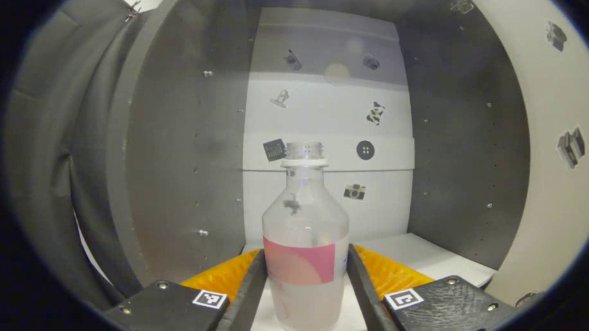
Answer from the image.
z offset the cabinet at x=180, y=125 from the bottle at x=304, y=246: 4.0 centimeters
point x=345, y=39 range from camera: 39.0 centimeters
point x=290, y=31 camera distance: 38.2 centimeters
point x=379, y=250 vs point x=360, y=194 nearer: point x=379, y=250
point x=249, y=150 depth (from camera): 38.0 centimeters
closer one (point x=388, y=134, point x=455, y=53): point x=455, y=53
